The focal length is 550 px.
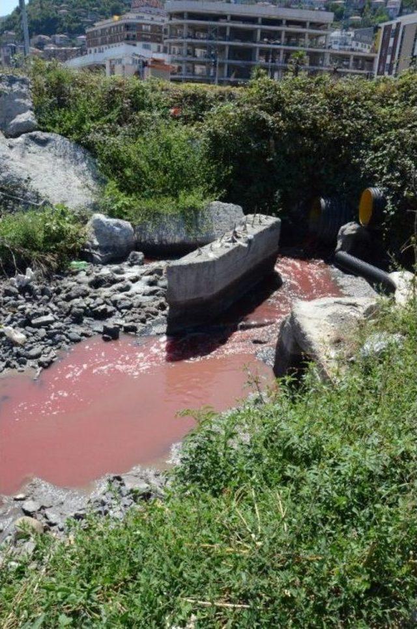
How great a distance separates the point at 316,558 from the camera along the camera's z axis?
2.77 m

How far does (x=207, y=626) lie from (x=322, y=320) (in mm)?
4370

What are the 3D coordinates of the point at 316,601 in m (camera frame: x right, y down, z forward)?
(0.52, 1.39, 2.67)

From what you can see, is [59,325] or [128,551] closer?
[128,551]

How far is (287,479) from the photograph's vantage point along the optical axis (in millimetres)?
3656

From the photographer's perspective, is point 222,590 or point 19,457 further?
point 19,457

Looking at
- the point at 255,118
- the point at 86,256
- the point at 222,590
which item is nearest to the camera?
the point at 222,590

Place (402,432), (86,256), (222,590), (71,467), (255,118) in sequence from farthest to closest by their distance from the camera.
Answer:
(255,118), (86,256), (71,467), (402,432), (222,590)

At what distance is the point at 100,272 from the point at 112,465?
16.7 feet

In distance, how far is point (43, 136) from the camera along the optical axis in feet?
45.6

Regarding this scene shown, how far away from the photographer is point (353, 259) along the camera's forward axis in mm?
10805

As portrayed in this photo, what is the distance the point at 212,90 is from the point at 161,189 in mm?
4660

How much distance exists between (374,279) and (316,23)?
5913 centimetres

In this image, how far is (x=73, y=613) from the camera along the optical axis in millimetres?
2820

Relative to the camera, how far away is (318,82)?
1334 centimetres

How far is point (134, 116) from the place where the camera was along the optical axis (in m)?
14.7

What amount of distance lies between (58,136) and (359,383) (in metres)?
11.9

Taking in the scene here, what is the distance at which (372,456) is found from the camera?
324 cm

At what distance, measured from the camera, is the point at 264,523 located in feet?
10.00

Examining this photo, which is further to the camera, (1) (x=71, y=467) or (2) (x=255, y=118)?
(2) (x=255, y=118)

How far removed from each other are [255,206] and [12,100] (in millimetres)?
6913

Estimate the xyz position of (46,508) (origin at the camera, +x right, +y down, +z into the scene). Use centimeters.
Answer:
(-159, 191, 544)

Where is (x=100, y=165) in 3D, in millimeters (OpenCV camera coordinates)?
(-2638, -3658, 13523)
